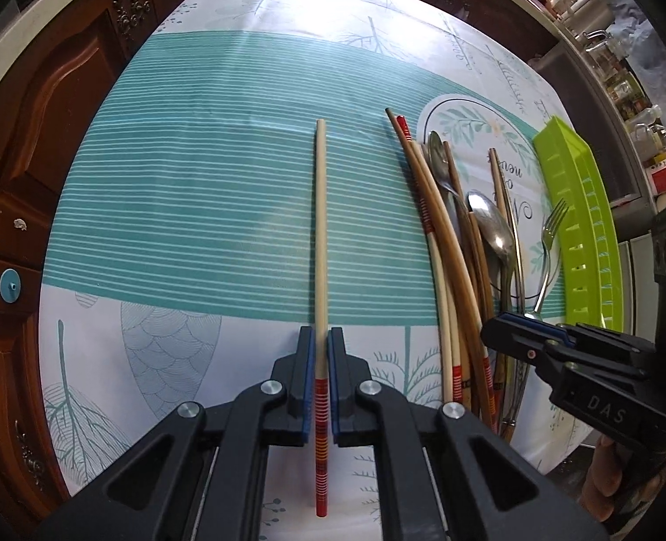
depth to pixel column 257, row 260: 13.5 centimetres.
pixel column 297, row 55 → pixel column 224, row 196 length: 13.8 centimetres.
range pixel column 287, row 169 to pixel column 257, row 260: 5.5 centimetres.
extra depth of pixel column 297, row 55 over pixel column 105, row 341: 5.8 centimetres.
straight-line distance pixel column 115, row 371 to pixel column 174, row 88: 18.9 centimetres.
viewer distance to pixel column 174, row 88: 13.5 centimetres.
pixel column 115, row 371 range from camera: 10.5 centimetres.
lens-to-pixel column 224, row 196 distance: 13.5 centimetres.
